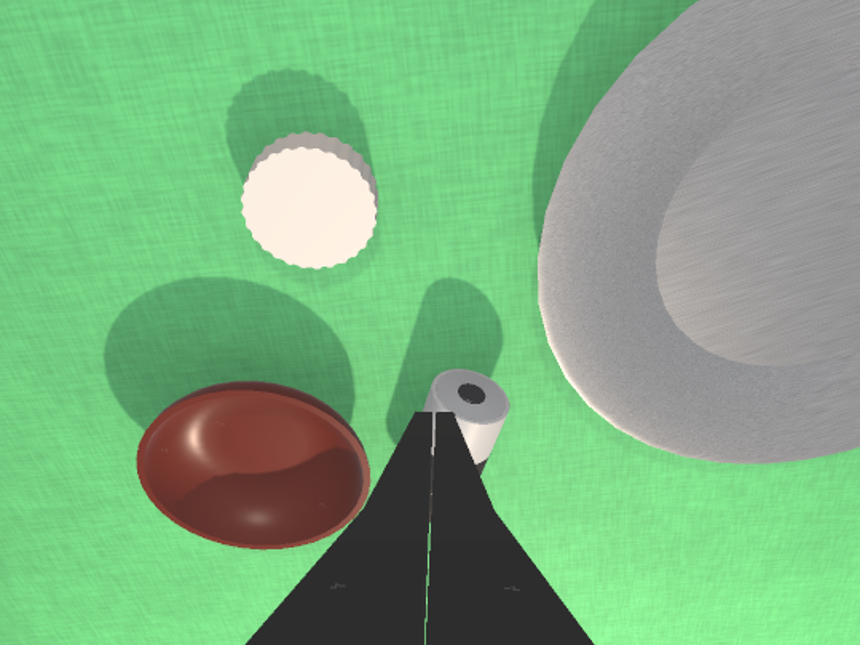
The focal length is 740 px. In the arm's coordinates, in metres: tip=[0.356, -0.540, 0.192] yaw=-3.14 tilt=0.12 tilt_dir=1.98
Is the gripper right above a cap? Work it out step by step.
Cap: pixel (310, 200)
Where the gripper would land: (426, 190)
Gap right in the picture ≈ -0.039 m
Gap up in the picture ≈ 0.002 m
Picture right, in the arm's axes = (cos(yaw), sin(yaw)) = (cos(-3.14), sin(-3.14)) = (-1.000, -0.002)
Picture up, in the arm's axes = (-sin(yaw), cos(yaw)) = (0.002, -1.000)
Move = gap right × picture right + gap up × picture up = -0.039 × (-1.000, -0.002) + 0.002 × (0.002, -1.000) = (0.039, -0.002) m
Target = tip + move = (0.356, -0.540) + (0.039, -0.002) = (0.395, -0.542) m
Length of the move = √(0.039² + (-0.002)²) = 0.039 m
Lined up (within 0.02 m)? 0.039 ≥ 0.02, so no
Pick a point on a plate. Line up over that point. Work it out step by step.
Plate: pixel (843, 200)
Where the gripper would land: (426, 190)
Gap right in the picture ≈ 0.151 m
Gap up in the picture ≈ -0.001 m
Picture right, in the arm's axes = (cos(yaw), sin(yaw)) = (cos(-3.14), sin(-3.14)) = (-1.000, -0.002)
Picture up, in the arm's axes = (-sin(yaw), cos(yaw)) = (0.002, -1.000)
Move = gap right × picture right + gap up × picture up = 0.151 × (-1.000, -0.002) + (-0.001) × (0.002, -1.000) = (-0.151, 0.001) m
Target = tip + move = (0.356, -0.540) + (-0.151, 0.001) = (0.205, -0.539) m
Length of the move = √((-0.151)² + 0.001²) = 0.151 m
Already lined up (within 0.02 m)? 0.151 ≥ 0.02, so no
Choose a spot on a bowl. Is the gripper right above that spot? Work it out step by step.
Bowl: pixel (254, 465)
Where the gripper would land: (426, 190)
Gap right in the picture ≈ -0.077 m
Gap up in the picture ≈ -0.133 m
Picture right, in the arm's axes = (cos(yaw), sin(yaw)) = (cos(-3.14), sin(-3.14)) = (-1.000, -0.002)
Picture up, in the arm's axes = (-sin(yaw), cos(yaw)) = (0.002, -1.000)
Move = gap right × picture right + gap up × picture up = -0.077 × (-1.000, -0.002) + (-0.133) × (0.002, -1.000) = (0.077, 0.133) m
Target = tip + move = (0.356, -0.540) + (0.077, 0.133) = (0.433, -0.407) m
Length of the move = √(0.077² + 0.133²) = 0.154 m
Lined up (within 0.02 m)? 0.154 ≥ 0.02, so no
